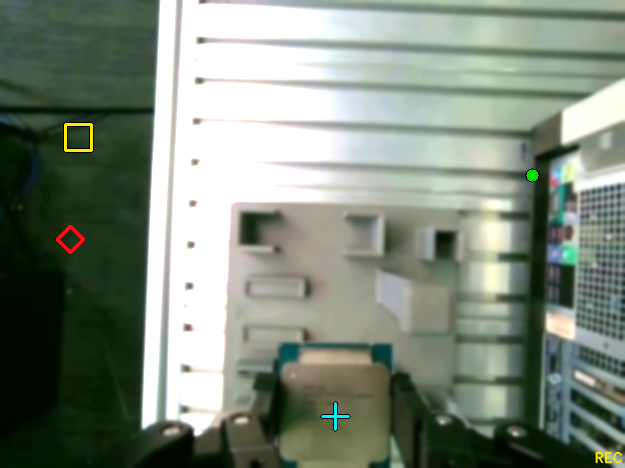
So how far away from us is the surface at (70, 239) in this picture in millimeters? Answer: About 1223 mm.
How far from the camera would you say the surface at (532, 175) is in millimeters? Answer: About 360 mm.
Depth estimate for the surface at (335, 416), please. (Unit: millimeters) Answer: About 148 mm.
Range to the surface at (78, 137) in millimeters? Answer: About 1230 mm.
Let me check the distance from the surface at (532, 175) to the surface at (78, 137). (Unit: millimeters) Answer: About 1316 mm.
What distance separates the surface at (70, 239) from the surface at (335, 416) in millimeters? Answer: About 1325 mm.
